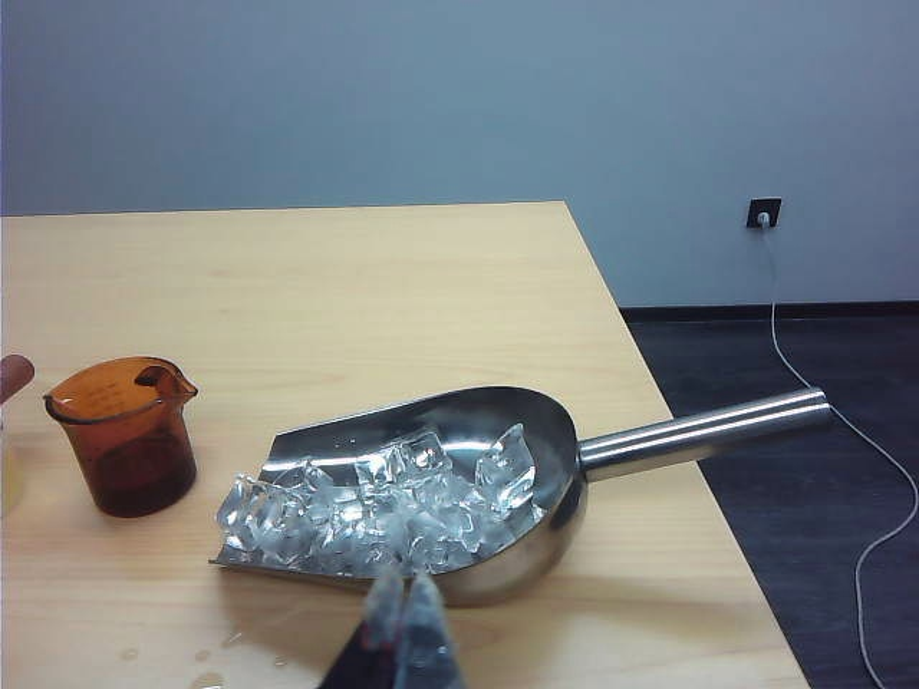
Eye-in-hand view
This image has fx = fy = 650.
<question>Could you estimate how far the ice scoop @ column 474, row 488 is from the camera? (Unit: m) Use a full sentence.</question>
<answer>The depth of the ice scoop @ column 474, row 488 is 0.30 m.</answer>
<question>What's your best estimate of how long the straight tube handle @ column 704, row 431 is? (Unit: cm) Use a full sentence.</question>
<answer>From one end to the other, the straight tube handle @ column 704, row 431 is roughly 10 cm.</answer>
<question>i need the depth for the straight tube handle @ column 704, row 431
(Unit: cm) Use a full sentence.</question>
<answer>Looking through the camera, the straight tube handle @ column 704, row 431 is about 27 cm away.</answer>
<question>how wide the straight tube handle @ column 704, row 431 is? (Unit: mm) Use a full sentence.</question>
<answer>The real width of the straight tube handle @ column 704, row 431 is roughly 17 mm.</answer>
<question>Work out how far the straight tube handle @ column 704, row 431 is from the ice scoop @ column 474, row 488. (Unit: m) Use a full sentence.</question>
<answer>The straight-line distance between the straight tube handle @ column 704, row 431 and the ice scoop @ column 474, row 488 is 0.10 m.</answer>
